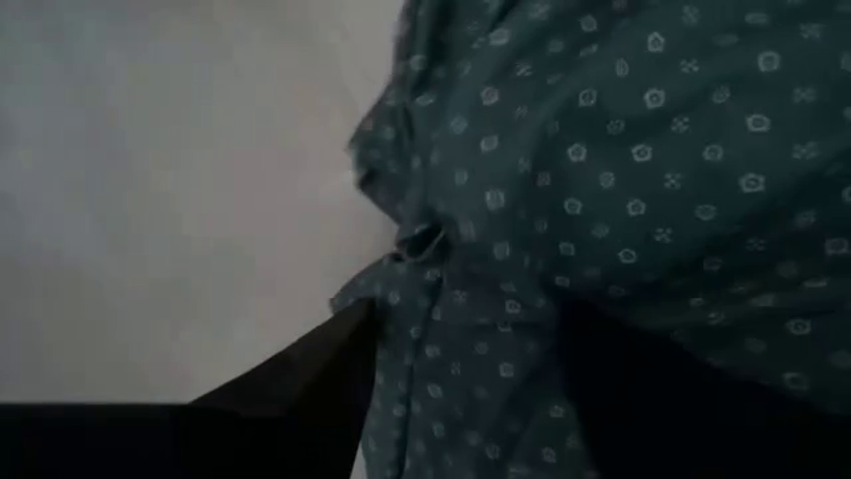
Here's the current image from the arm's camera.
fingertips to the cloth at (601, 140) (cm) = 5.2
